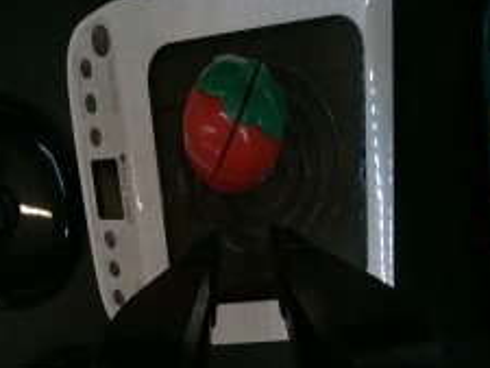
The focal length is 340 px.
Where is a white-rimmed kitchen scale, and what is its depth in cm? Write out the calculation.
Location: (323, 29)
Edge pixels: (82, 178), (391, 137)
Size in pixels = sqrt((391 - 82)^2 + (178 - 137)^2) = 312 px
Physical size ≈ 19.7 cm
Depth = focal length * physical size / size in pixels = 340 * 19.7 / 312 = 21.5 cm
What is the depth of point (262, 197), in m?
0.218
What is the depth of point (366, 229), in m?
0.217
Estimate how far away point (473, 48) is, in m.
0.200
